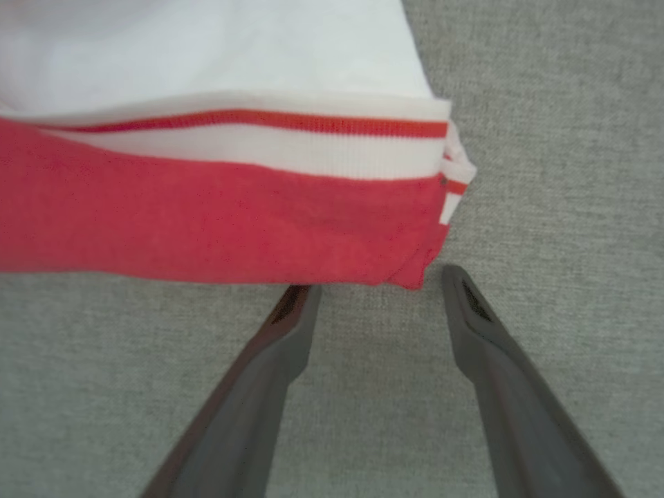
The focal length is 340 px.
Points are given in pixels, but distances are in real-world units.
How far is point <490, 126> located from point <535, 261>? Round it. Estimated: 4 cm.
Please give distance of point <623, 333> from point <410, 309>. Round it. About 7 cm, straight-line.
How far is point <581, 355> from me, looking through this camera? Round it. About 10 cm from the camera.
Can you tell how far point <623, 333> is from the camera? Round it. Approximately 10 cm.
